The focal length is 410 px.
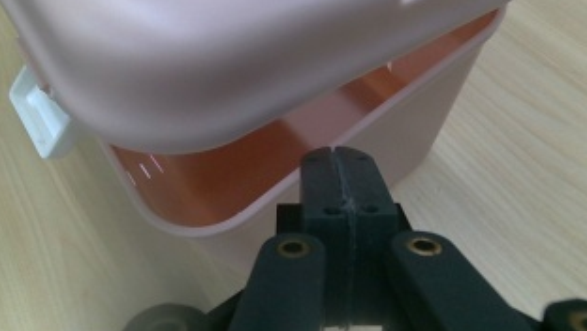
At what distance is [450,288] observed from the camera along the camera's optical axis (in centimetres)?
6.1

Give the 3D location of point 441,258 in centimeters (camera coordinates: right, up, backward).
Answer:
(2.5, -1.6, -6.8)

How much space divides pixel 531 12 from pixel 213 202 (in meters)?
0.27

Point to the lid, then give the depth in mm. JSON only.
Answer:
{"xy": [209, 25], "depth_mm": 90}

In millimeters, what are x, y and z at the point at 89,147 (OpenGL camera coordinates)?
(-147, 13, -294)

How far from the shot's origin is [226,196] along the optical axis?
264mm

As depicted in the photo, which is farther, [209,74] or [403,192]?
[403,192]

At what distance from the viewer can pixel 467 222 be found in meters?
0.24

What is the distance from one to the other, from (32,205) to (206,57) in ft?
0.83

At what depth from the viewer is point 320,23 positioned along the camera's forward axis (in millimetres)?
101

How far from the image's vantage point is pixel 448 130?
27.0cm

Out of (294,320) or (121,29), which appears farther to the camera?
(121,29)

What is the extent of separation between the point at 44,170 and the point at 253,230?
214mm

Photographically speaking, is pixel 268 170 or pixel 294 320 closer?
pixel 294 320

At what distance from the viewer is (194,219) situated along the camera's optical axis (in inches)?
10.27

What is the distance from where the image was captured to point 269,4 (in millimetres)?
94

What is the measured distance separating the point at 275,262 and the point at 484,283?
0.03m

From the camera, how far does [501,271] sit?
232 millimetres
